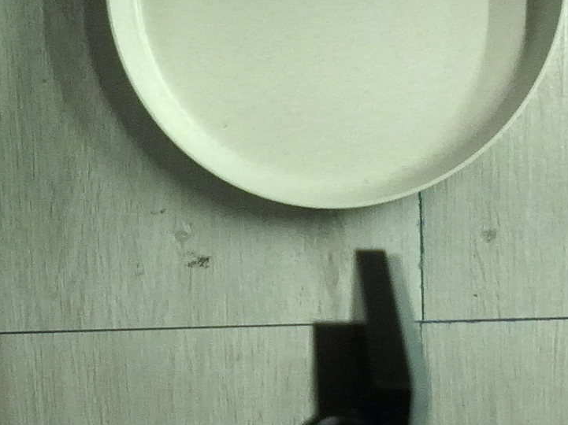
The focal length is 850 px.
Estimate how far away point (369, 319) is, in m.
0.12
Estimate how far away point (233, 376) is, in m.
0.51
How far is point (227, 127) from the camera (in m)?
0.49
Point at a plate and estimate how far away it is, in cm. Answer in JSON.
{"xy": [333, 23], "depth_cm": 48.0}
